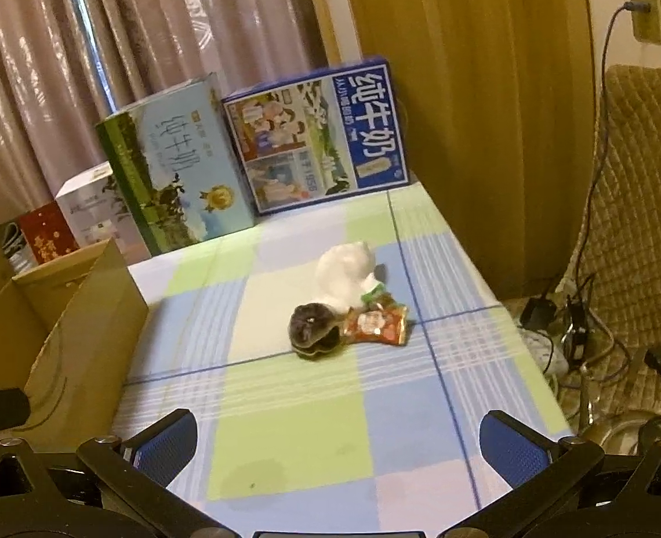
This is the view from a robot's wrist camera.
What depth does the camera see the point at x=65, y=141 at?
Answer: Approx. 149.4 cm.
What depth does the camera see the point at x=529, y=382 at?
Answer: Approx. 35.6 cm.
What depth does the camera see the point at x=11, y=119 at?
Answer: Approx. 135.7 cm.
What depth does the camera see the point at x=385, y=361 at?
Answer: Approx. 42.8 cm.
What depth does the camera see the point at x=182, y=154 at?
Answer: Approx. 67.4 cm.
